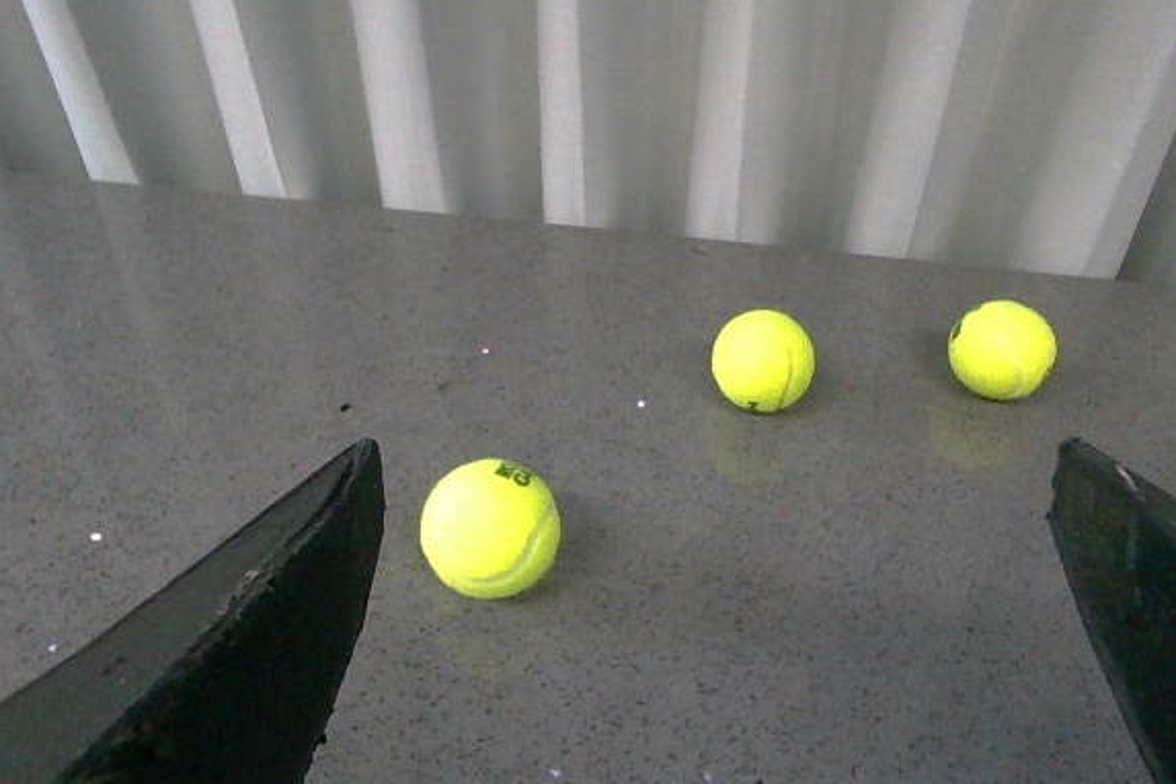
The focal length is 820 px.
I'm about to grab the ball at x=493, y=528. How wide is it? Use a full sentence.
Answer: For the ball at x=493, y=528, the width is 63 mm.
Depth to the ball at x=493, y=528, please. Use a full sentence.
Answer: The ball at x=493, y=528 is at a depth of 376 mm.
